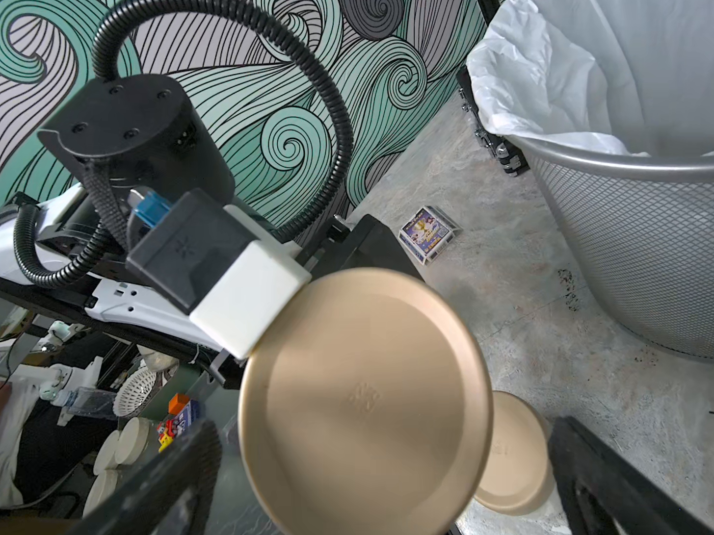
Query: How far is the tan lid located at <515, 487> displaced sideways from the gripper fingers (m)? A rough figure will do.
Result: right 0.10 m
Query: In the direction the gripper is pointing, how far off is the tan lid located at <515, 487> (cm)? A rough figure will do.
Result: 9 cm
